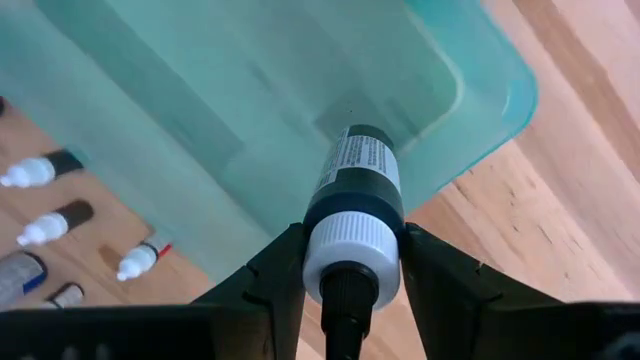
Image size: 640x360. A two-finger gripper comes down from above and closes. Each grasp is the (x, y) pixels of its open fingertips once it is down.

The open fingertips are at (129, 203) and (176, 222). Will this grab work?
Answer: No

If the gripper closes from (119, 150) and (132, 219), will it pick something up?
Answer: No

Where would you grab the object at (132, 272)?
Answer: [[143, 218], [157, 279]]

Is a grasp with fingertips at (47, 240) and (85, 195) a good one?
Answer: Yes

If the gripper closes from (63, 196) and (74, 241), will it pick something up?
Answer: Yes

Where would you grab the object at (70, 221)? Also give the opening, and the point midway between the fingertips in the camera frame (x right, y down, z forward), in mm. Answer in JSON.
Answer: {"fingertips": [[48, 195], [83, 241]], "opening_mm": 40, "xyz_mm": [-189, 27, 235]}

